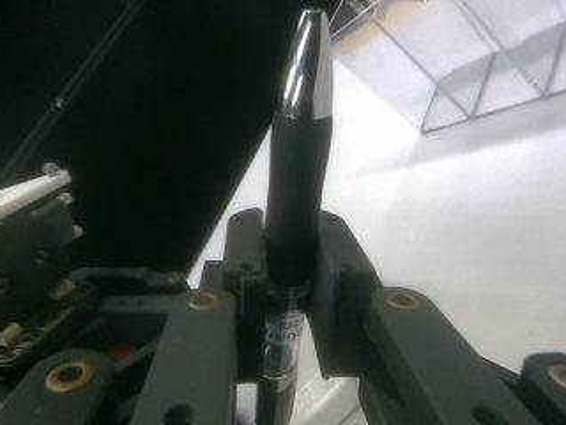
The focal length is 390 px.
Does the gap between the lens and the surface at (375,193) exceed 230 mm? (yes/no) yes
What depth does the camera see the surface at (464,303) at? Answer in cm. It's about 19.1 cm away.
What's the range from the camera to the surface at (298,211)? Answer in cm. Maybe 8.4 cm.
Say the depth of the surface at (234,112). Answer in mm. 1345 mm, roughly.
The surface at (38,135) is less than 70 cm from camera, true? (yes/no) no
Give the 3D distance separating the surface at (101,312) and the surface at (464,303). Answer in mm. ~169 mm
